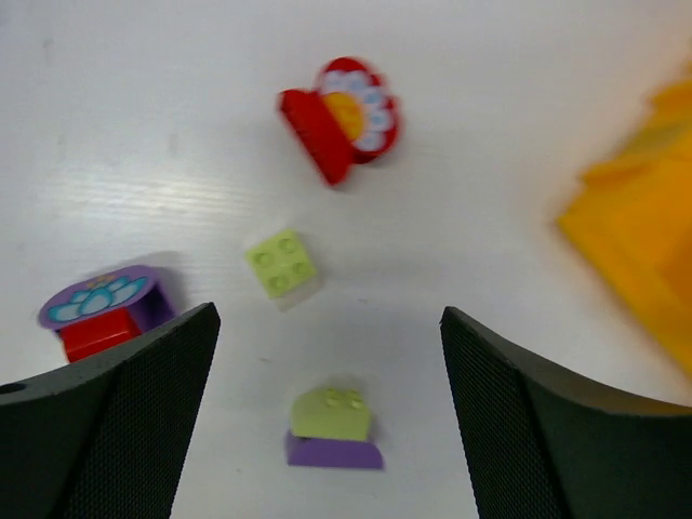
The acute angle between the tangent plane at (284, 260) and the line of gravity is 90 degrees.
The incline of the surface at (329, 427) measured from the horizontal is 4 degrees.
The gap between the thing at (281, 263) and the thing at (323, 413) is 2.8 in.
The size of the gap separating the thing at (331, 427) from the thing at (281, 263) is 2.8 in.
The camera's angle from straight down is 12 degrees.
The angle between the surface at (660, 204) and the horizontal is 1 degree.
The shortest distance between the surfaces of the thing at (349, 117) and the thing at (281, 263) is 1.5 in.
